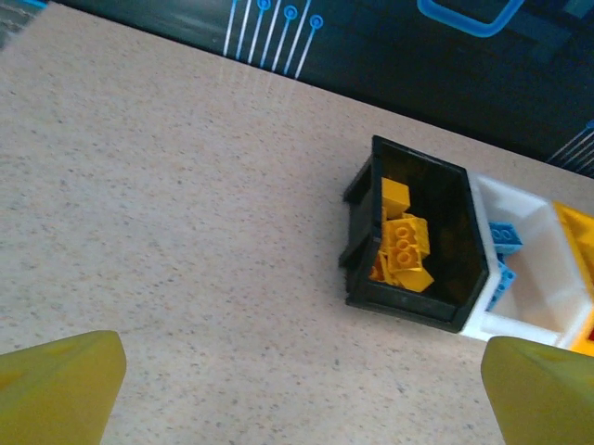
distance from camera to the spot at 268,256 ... 35.8 centimeters
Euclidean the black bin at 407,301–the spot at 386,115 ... 34.1 centimeters
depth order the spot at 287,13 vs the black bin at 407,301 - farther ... the spot at 287,13
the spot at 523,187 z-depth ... 58.5 centimeters
